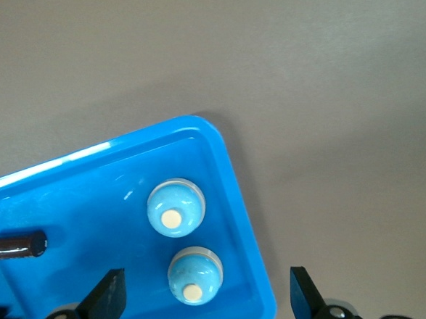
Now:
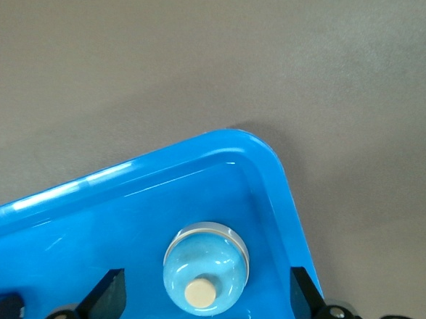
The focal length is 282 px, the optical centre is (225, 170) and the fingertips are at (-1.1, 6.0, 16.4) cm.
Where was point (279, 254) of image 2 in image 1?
[225, 200]
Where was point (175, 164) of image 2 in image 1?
[154, 138]
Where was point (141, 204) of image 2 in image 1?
[130, 166]
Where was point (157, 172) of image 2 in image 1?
[141, 143]
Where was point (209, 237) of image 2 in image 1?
[178, 186]
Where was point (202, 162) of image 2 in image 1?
[172, 137]
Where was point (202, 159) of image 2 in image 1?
[172, 134]
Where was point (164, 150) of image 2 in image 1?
[147, 128]
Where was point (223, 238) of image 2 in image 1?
[187, 188]
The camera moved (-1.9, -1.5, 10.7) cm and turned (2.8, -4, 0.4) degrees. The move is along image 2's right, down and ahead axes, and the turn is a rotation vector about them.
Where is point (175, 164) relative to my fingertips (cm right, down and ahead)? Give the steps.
Same point in image 1: (154, 138)
Lens distortion: small, but there's too little parallax to triangulate reliably
Estimated depth ≈ 17.7 cm
Right of the camera = (x - centre x) · depth / focal length = (175 - 225) · 17.7 / 282 = -3.1 cm
Down from the camera = (y - centre y) · depth / focal length = (164 - 170) · 17.7 / 282 = -0.4 cm
Offset = (right, down, depth) - fingertips = (-3.1, -0.4, 17.7) - (-1.1, 6.0, 16.4) = (-2.0, -6.4, 1.3) cm
Between the fingers? no
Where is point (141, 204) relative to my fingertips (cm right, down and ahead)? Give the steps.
Same point in image 1: (130, 166)
Lens distortion: small
With the camera's turn undone = (130, 166) rotated by (-2.8, 4, -0.4) degrees = (151, 180)
Parallax in y = 180 - 204 = -24 px
Pixels from centre = 180 - 170 = 10 px
Depth = (focal length · move down - pixels from centre · move ahead) / parallax = (282 · (-1.5) - 10 · 10.7) / (-24) = (-423 - 107) / (-24) = -530 / (-24) = 22.1 cm
Right of the camera = (x - centre x) · depth / focal length = (141 - 225) · 22.1 / 282 = -6.6 cm
Down from the camera = (y - centre y) · depth / focal length = (204 - 170) · 22.1 / 282 = 2.7 cm
Offset = (right, down, depth) - fingertips = (-6.6, 2.7, 22.1) - (-1.1, 6.0, 16.4) = (-5.5, -3.3, 5.7) cm
Between the fingers? no
